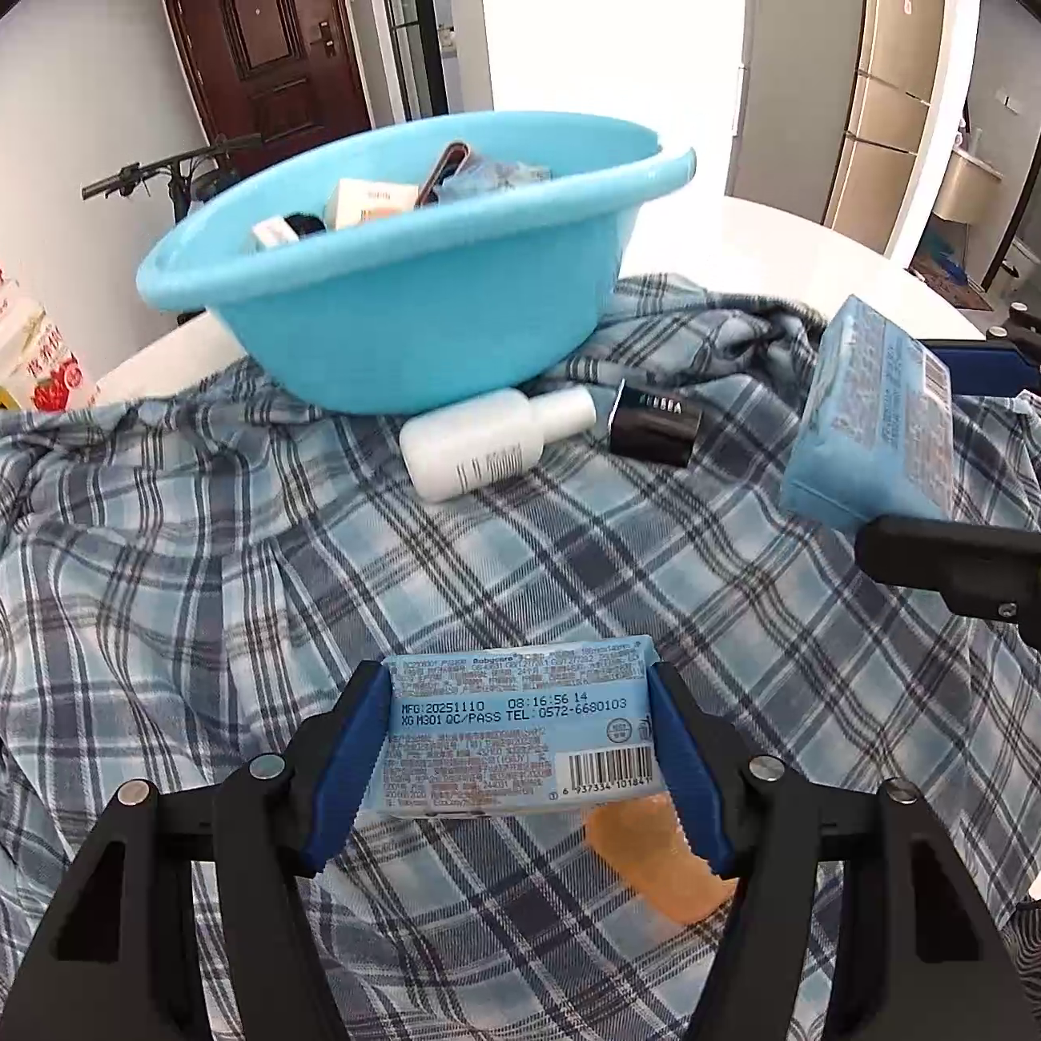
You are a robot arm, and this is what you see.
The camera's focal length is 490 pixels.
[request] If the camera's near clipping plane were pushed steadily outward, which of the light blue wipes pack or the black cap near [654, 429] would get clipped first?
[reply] the light blue wipes pack
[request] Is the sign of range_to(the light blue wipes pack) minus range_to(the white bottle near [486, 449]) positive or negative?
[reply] negative
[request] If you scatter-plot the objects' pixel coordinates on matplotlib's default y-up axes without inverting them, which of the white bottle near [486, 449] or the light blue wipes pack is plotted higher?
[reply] the light blue wipes pack
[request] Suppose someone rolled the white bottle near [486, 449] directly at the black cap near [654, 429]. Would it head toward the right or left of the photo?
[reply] right
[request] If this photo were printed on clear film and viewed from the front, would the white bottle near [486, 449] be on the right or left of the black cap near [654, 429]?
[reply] left
